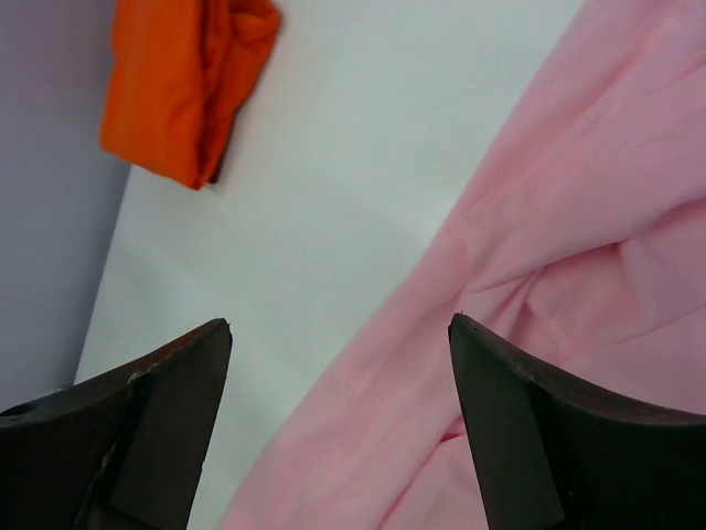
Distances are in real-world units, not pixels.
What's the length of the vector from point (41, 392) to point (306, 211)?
Roughly 27.0 inches
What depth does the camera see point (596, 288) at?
Roughly 8.3 inches
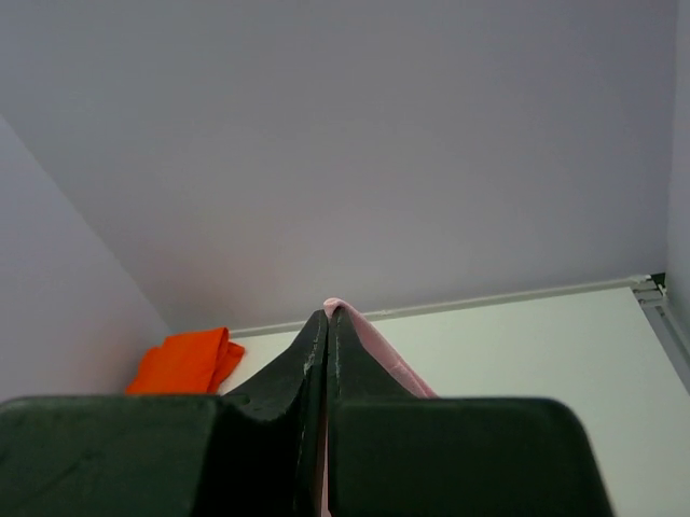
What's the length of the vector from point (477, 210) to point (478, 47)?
Roughly 11.2 inches
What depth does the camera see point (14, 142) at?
Roughly 33.9 inches
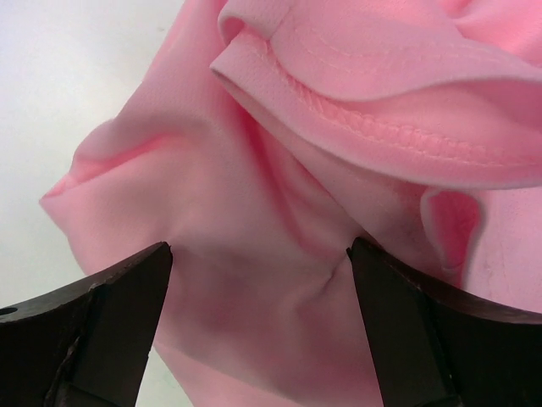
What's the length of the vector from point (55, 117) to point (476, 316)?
Roughly 8.4 inches
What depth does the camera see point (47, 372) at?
Roughly 2.7 inches
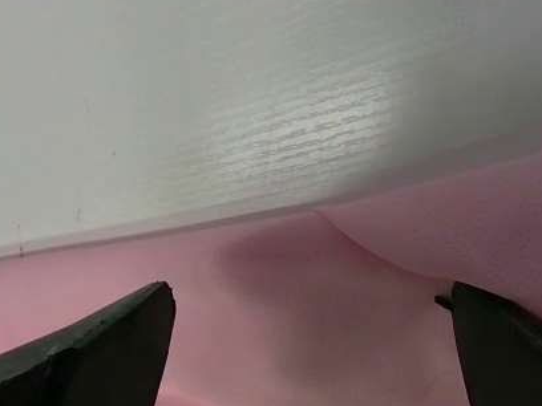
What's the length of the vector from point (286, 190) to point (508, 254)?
Roughly 2.7 inches
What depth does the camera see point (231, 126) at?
Roughly 6.6 inches
